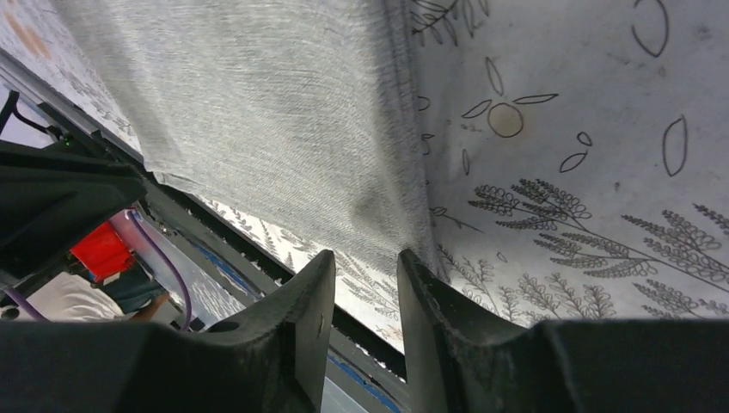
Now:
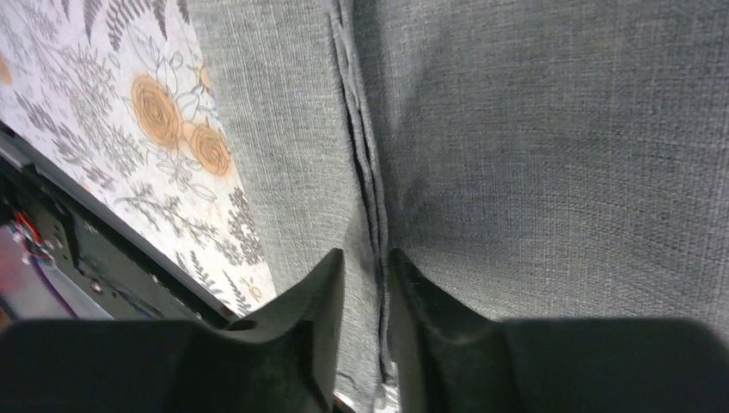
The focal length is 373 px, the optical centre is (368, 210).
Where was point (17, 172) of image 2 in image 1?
[91, 140]
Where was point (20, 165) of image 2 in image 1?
[90, 133]
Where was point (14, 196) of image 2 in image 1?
[94, 161]
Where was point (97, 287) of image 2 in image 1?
[164, 228]
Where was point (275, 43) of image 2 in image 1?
out of view
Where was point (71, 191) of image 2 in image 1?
[122, 147]
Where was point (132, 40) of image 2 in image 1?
out of view
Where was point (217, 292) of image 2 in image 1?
[223, 213]
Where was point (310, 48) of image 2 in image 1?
out of view
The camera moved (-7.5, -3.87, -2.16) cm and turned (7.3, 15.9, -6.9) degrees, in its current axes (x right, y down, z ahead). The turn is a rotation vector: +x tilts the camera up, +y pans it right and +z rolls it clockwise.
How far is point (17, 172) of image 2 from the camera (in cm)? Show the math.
Match in image 1: (91, 140)
Lens distortion: small
With the camera's turn undone = (91, 140) rotated by (-7.3, -15.9, 6.9) degrees = (-94, 126)
Disparity in x = -94 - 17 = -111 px
Pixels from centre = -94 - 368 = -462 px
Depth = (focal length * move right - pixels from centre * move ahead) / disparity = (373 * (-7.5) - (-462) * (-2.16)) / (-111) = (-2797.5 - 997.92) / (-111) = -3795.42 / (-111) = 34.2 cm
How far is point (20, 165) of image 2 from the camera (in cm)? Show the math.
Match in image 1: (90, 133)
Lens distortion: small
With the camera's turn undone = (90, 133) rotated by (-7.3, -15.9, 6.9) degrees = (-93, 117)
Disparity in x = -93 - 20 = -113 px
Pixels from centre = -93 - 368 = -461 px
Depth = (focal length * move right - pixels from centre * move ahead) / disparity = (373 * (-7.5) - (-461) * (-2.16)) / (-113) = (-2797.5 - 995.76) / (-113) = -3793.26 / (-113) = 33.6 cm
